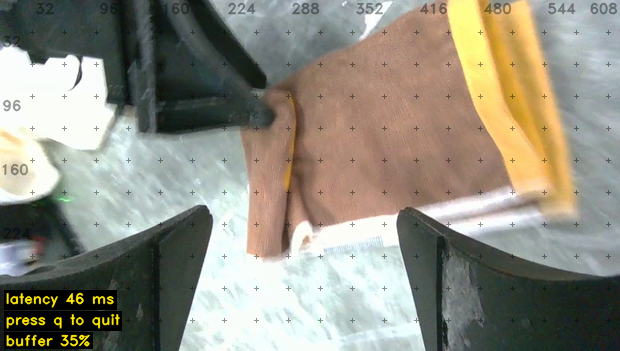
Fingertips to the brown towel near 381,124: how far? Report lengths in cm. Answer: roughly 9.6 centimetres
